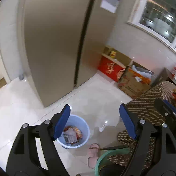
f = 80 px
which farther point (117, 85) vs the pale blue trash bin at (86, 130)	point (117, 85)
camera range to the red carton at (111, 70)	50 inches
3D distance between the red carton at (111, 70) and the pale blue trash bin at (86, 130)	39 inches
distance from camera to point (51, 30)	14 inches
